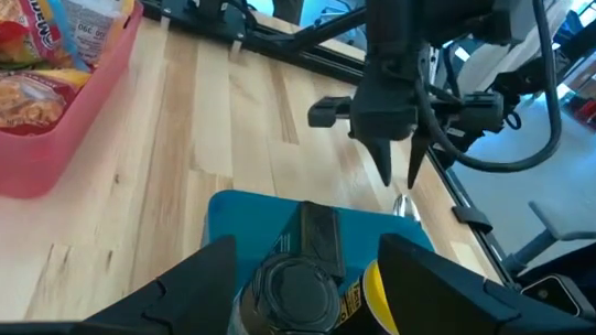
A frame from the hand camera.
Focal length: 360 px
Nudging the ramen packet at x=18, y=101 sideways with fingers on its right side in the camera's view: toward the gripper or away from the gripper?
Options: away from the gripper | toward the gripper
away from the gripper
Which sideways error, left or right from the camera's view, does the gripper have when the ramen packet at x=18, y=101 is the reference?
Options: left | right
right
